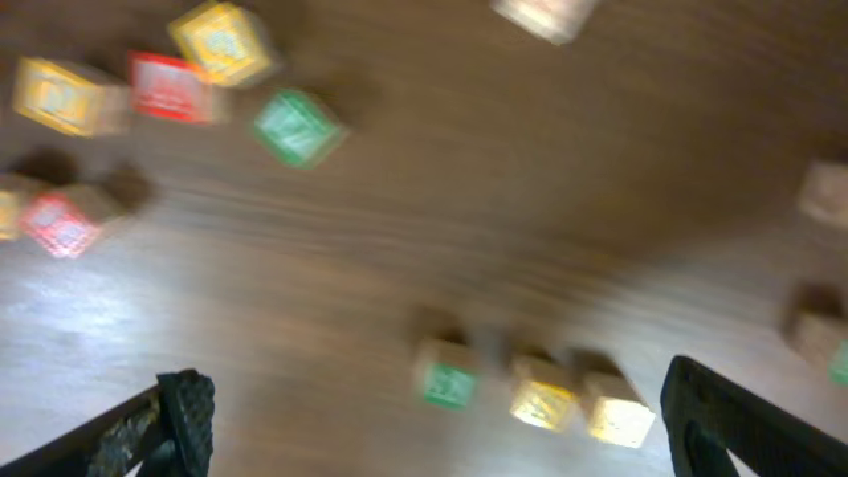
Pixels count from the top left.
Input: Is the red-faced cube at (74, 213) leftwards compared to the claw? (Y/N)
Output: Y
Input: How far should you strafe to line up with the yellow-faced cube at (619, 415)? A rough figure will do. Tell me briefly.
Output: For the yellow-faced cube at (619, 415): 13 centimetres right.
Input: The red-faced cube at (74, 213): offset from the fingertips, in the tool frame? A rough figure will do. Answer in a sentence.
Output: It's 20 centimetres left, 2 centimetres down and 16 centimetres forward in the gripper's frame.
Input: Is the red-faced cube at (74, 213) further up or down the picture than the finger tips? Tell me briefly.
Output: The red-faced cube at (74, 213) is further up in the picture.
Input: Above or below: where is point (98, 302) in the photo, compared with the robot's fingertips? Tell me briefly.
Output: Point (98, 302) appears above the robot's fingertips in the photo.
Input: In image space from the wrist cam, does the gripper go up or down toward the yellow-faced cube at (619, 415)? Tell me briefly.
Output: Move the hand down.
